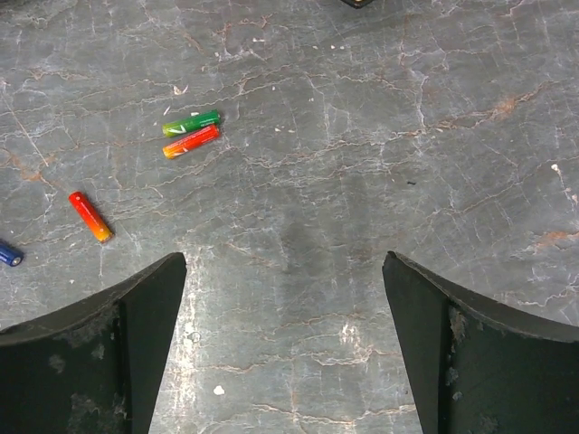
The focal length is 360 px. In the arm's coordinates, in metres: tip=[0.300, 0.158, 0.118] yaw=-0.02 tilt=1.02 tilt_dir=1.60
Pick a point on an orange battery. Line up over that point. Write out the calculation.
Orange battery: at (79, 201)
Spot straight below the gripper: (295, 262)
Gap right in the picture ~ -0.159 m
Gap up in the picture ~ 0.046 m
Picture right, in the arm's axes = (cos(yaw), sin(yaw)) = (cos(-0.02), sin(-0.02)) = (1.000, -0.020)
Picture up, in the arm's axes = (-sin(yaw), cos(yaw)) = (0.020, 1.000)
Move = gap right * picture right + gap up * picture up = -0.159 * (1.000, -0.020) + 0.046 * (0.020, 1.000) = (-0.158, 0.049) m
New position = tip + move = (0.300, 0.158) + (-0.158, 0.049) = (0.142, 0.207) m
Length of the move = sqrt((-0.158)**2 + 0.049**2) = 0.165 m
Lined up before the move (within 0.02 m)? 0.165 >= 0.02, so no
